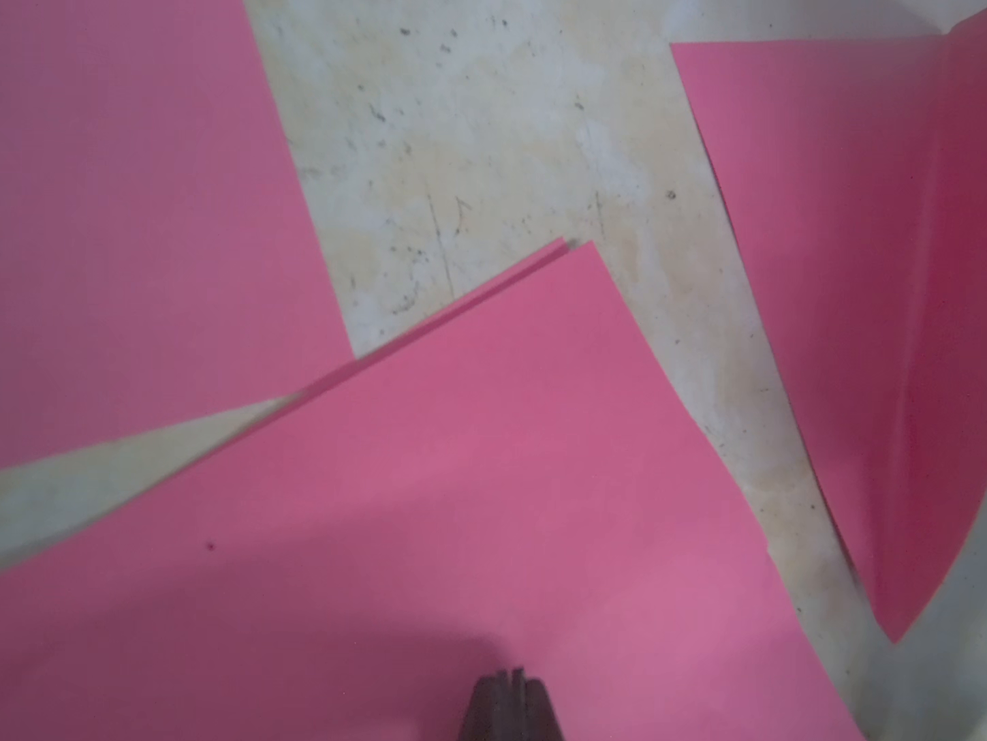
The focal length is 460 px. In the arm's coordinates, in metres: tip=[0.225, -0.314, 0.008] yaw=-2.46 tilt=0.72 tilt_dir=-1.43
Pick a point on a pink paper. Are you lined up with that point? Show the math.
Pink paper: pixel (490, 508)
Going straight down, the gripper lands at: (490, 683)
Offset right in the picture ≈ -0.001 m
Offset up in the picture ≈ 0.033 m
Picture right, in the arm's axes = (cos(yaw), sin(yaw)) = (cos(-2.46), sin(-2.46)) = (-0.777, -0.630)
Picture up, in the arm's axes = (-sin(yaw), cos(yaw)) = (0.630, -0.777)
Move = offset right × picture right + offset up × picture up = -0.001 × (-0.777, -0.630) + 0.033 × (0.630, -0.777) = (0.022, -0.025) m
New position = tip + move = (0.225, -0.314) + (0.022, -0.025) = (0.247, -0.339) m
Length of the move = √(0.022² + (-0.025)²) = 0.033 m
Lined up (within 0.02 m)? 0.033 ≥ 0.02, so no
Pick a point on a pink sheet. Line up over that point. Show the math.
Pink sheet: pixel (77, 281)
Going straight down, the gripper lands at: (490, 683)
Offset right in the picture ≈ -0.072 m
Offset up in the picture ≈ 0.069 m
Picture right, in the arm's axes = (cos(yaw), sin(yaw)) = (cos(-2.46), sin(-2.46)) = (-0.777, -0.630)
Picture up, in the arm's axes = (-sin(yaw), cos(yaw)) = (0.630, -0.777)
Move = offset right × picture right + offset up × picture up = -0.072 × (-0.777, -0.630) + 0.069 × (0.630, -0.777) = (0.099, -0.008) m
New position = tip + move = (0.225, -0.314) + (0.099, -0.008) = (0.324, -0.322) m
Length of the move = √(0.099² + (-0.008)²) = 0.099 m
Lined up to begin with (within 0.02 m)? 0.099 ≥ 0.02, so no
